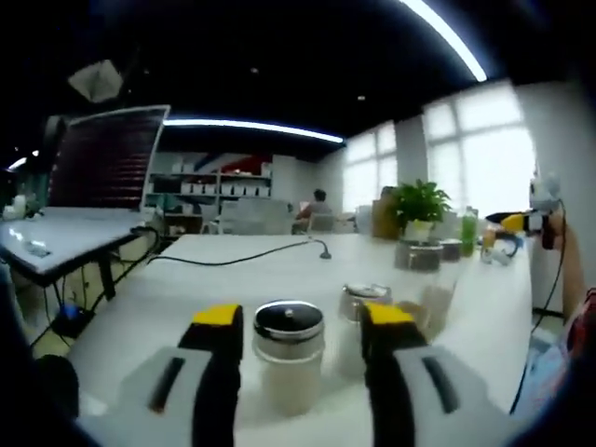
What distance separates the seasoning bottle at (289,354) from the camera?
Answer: 0.09 m
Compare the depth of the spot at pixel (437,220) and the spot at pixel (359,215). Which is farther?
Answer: the spot at pixel (359,215)
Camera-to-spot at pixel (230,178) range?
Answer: 4.93 m
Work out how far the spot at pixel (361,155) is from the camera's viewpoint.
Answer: 3.98 m
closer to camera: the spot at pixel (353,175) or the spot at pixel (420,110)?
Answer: the spot at pixel (420,110)
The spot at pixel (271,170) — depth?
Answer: 5.33 m
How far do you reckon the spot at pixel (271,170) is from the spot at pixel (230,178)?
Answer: 1.18 m
